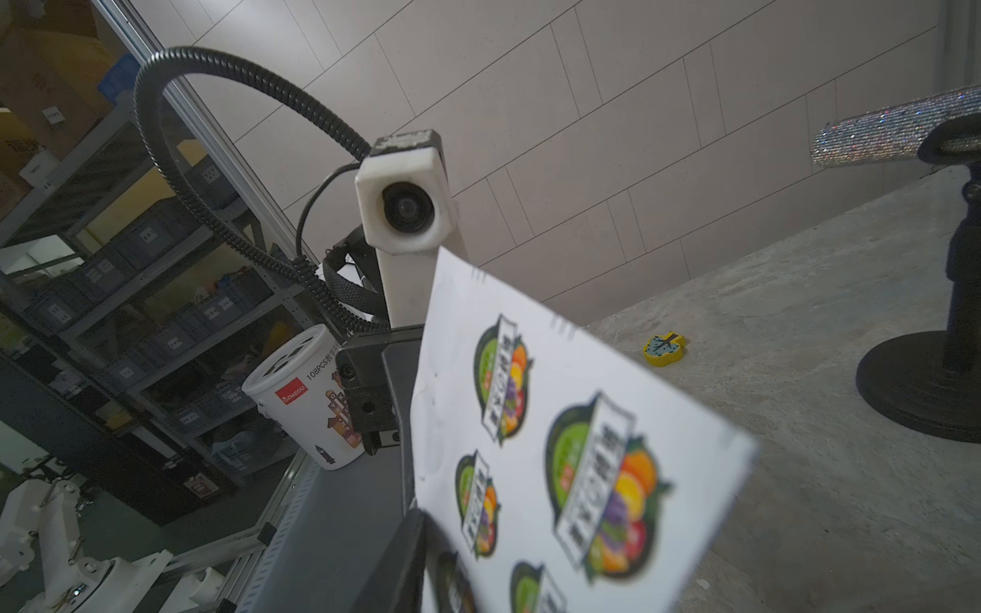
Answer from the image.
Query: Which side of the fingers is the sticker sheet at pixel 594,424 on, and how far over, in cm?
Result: Right: 1.6 cm
